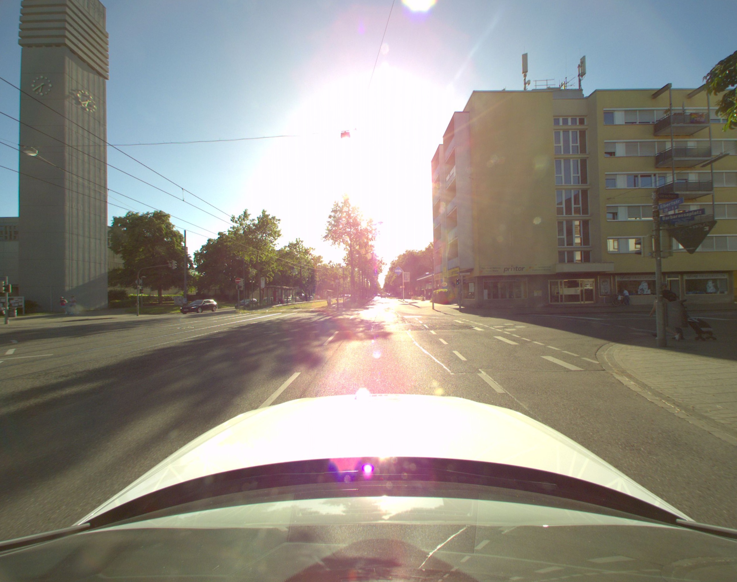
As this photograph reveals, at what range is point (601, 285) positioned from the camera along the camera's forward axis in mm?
26936

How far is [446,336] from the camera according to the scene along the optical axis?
9.22 meters

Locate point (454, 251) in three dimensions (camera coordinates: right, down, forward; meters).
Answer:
(8.99, -4.15, 30.56)

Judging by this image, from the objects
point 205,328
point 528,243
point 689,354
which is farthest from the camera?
point 528,243

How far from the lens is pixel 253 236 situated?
104 ft

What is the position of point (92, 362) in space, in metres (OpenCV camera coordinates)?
(-6.48, 1.65, 6.36)

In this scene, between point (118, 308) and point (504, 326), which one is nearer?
point (504, 326)

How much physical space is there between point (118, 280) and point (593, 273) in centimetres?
6647

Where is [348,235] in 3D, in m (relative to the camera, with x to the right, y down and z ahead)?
(-3.14, -6.55, 33.88)

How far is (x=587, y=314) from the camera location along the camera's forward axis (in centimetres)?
1723

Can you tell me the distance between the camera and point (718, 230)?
2596 centimetres

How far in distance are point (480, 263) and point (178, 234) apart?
5422 centimetres

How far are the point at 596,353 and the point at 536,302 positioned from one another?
22459 mm

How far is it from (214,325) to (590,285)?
3199 cm

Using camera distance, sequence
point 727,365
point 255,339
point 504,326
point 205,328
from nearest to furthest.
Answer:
point 727,365
point 255,339
point 504,326
point 205,328

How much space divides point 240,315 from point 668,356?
22.3 meters

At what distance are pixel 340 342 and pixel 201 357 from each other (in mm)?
3584

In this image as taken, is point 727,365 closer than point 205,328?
Yes

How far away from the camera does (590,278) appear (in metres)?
26.7

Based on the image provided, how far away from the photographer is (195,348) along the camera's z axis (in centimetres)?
762

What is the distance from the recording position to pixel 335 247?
3686cm

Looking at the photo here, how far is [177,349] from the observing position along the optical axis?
7.63 m

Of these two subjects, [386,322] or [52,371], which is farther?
[386,322]
